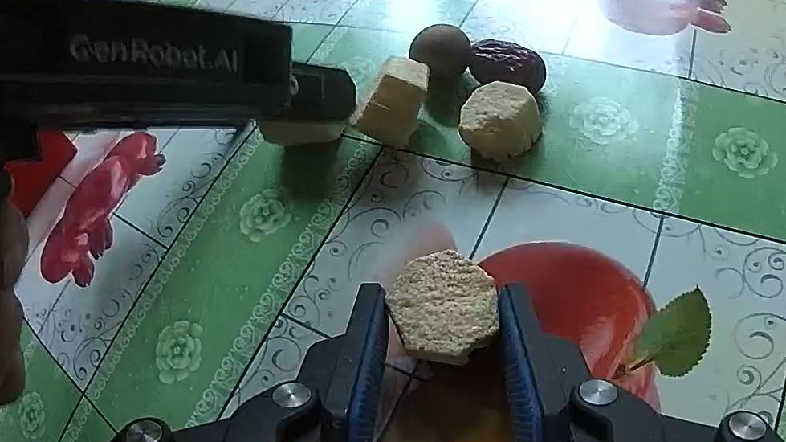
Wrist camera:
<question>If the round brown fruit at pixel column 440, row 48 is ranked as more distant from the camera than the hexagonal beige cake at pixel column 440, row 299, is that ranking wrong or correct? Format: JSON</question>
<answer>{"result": "correct"}</answer>
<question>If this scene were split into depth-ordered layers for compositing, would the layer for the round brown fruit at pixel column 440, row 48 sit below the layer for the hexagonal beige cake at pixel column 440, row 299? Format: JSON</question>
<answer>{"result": "yes"}</answer>
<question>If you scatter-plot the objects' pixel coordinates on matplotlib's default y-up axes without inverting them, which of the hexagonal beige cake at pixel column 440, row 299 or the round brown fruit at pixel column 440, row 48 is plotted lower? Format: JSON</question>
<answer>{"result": "the round brown fruit"}</answer>
